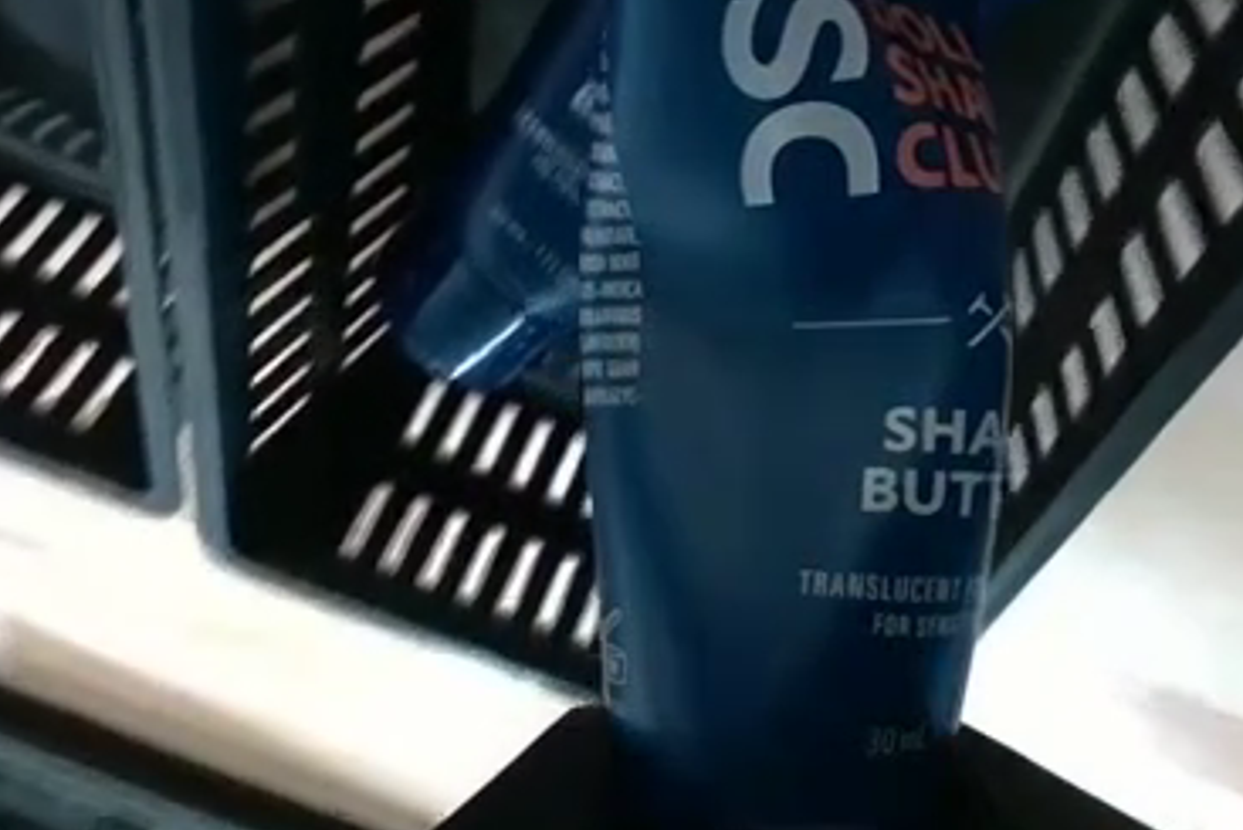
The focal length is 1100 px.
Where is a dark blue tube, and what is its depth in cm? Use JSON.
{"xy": [790, 309], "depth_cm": 7.8}
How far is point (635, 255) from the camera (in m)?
0.082
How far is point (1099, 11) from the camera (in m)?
0.130
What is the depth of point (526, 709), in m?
0.291
